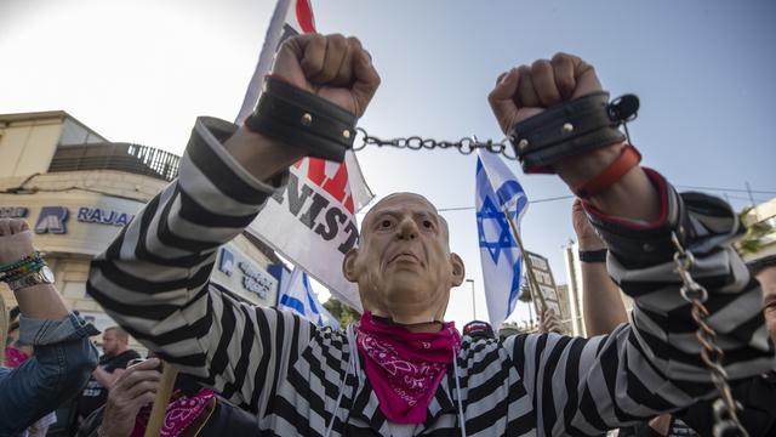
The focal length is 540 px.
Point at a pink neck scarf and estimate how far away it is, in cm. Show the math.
Location: (405, 365)
Endpoints: (393, 324), (421, 423)
Span in the image = sqrt((421 - 393)**2 + (423 - 324)**2) = 103 px
Actual span ~ 17.0 cm
Distance from the camera = focal length * actual span / span in the image = 540 * 17.0 / 103 = 89.1 cm
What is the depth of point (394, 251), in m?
1.052
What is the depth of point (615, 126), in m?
0.616
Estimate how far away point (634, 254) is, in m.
0.620
